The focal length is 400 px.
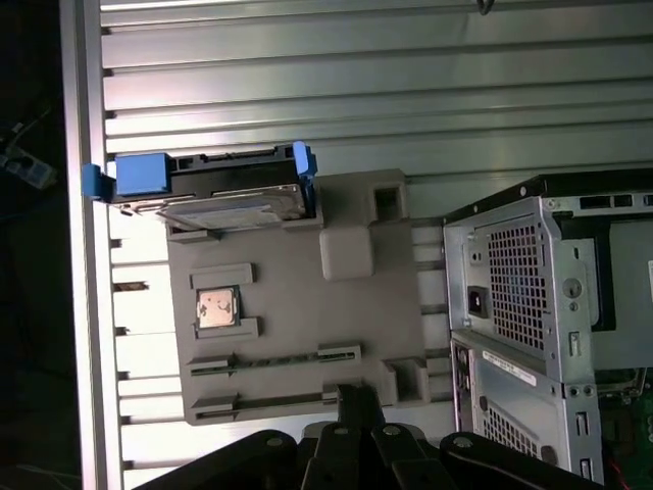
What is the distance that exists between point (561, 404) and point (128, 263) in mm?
347

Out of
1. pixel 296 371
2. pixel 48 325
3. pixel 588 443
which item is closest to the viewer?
pixel 588 443

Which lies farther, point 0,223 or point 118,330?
point 0,223

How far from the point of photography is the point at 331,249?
0.221 metres

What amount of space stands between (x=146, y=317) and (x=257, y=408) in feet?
0.424

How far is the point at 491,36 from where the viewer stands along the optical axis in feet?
1.238

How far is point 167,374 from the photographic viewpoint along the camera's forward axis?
0.361m

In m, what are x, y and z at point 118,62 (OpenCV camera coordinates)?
(-0.194, -0.175, 0.372)

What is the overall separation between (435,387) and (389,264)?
4.66 inches

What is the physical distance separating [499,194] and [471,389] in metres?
0.153

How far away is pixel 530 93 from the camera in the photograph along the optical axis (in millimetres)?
376

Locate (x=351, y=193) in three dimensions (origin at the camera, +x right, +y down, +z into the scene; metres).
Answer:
(0.022, -0.051, 0.361)

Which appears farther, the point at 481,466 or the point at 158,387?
the point at 158,387

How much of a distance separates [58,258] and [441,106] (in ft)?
3.894

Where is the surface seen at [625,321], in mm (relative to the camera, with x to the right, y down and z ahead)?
(156, 37, 208)

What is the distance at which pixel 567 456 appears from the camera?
191 millimetres

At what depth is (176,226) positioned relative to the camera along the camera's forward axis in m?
0.296

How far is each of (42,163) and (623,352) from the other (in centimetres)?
141.2

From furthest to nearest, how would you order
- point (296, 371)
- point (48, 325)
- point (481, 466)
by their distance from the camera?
1. point (48, 325)
2. point (296, 371)
3. point (481, 466)

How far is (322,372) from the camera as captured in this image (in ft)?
1.166

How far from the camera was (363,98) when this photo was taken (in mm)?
374

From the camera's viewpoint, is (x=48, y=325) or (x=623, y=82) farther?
(x=48, y=325)

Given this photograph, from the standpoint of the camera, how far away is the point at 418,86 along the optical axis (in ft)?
1.229
